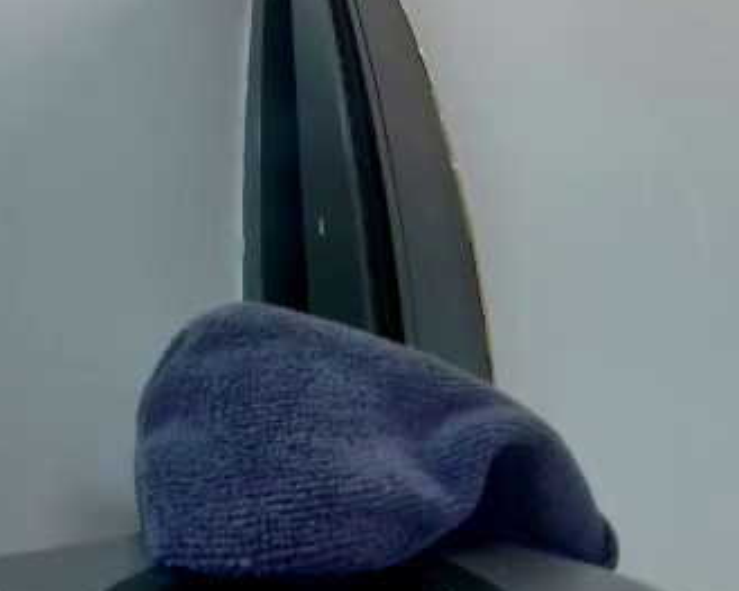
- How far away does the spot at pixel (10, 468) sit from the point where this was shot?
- 3.5 in.
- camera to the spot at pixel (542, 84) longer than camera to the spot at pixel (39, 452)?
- Yes.
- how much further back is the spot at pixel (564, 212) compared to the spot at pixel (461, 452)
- 3.2 in.
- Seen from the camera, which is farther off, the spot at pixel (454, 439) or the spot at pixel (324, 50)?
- The spot at pixel (324, 50).
